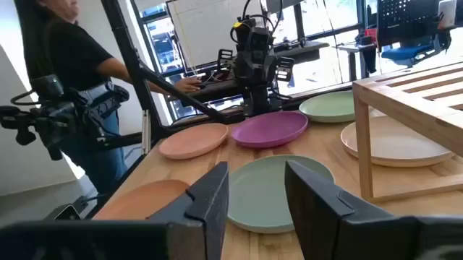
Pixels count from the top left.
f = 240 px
pale pink plate position in the image	(398, 141)
